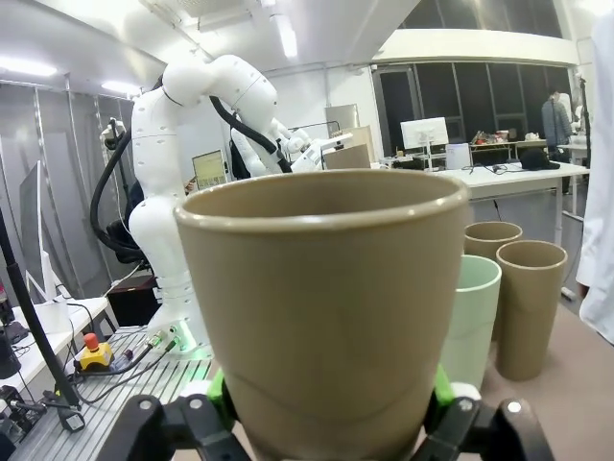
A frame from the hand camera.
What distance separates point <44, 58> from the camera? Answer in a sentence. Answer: Relative to the camera, point <44, 58> sits at a depth of 2.33 m.
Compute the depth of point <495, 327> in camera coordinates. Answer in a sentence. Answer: Along the camera's viewing axis, point <495, 327> is 0.38 m out.
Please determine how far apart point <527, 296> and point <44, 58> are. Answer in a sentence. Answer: Taking depth into account, point <527, 296> and point <44, 58> are 3.99 m apart.
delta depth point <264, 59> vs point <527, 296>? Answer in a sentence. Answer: Subtracting the depth of point <527, 296> from that of point <264, 59> gives 4.14 m.
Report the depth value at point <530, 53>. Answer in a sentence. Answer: The depth of point <530, 53> is 4.91 m.
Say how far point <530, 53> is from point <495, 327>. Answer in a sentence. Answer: Between point <530, 53> and point <495, 327>, the distance is 7.17 m.
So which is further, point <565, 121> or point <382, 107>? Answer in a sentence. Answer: Between point <565, 121> and point <382, 107>, the one lying at greater depth is point <382, 107>.
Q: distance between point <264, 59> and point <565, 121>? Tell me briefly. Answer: Straight-line distance, point <264, 59> to point <565, 121>: 4.28 m.
